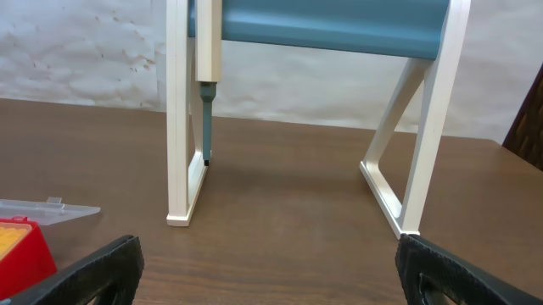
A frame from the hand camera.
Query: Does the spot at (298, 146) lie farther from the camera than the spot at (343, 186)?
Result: yes
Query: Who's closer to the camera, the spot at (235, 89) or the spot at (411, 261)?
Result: the spot at (411, 261)
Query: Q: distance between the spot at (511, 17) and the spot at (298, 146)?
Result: 49.0 centimeters
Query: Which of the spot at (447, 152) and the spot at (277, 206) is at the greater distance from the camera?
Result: the spot at (447, 152)
